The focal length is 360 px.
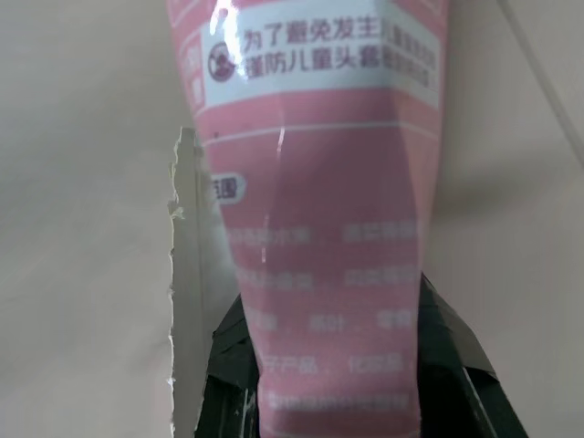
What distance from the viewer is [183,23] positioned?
0.062m

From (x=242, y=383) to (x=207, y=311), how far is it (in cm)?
3.3

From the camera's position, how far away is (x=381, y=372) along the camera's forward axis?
55mm

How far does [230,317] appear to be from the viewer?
73 millimetres

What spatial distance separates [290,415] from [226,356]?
0.60 inches

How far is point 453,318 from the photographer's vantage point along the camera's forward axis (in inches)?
2.69

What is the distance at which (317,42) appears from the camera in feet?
0.174

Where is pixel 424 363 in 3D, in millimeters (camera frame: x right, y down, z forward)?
(23, 24, 60)

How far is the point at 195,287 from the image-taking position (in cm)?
9.0

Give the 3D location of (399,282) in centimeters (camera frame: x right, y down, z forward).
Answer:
(1.7, 1.0, 5.5)

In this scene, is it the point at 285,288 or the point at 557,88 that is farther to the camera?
the point at 557,88

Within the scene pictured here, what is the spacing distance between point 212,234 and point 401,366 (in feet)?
0.194

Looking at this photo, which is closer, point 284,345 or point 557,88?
point 284,345

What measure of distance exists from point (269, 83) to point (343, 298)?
3.4cm

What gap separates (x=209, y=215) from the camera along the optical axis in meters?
0.095

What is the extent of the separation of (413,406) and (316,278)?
2.6 cm

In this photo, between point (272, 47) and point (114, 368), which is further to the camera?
point (114, 368)

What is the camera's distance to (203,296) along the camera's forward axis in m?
0.091

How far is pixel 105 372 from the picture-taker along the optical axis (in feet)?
0.331

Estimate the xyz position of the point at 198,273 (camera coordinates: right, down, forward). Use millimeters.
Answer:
(-23, 14, 91)

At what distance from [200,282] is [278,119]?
0.052m
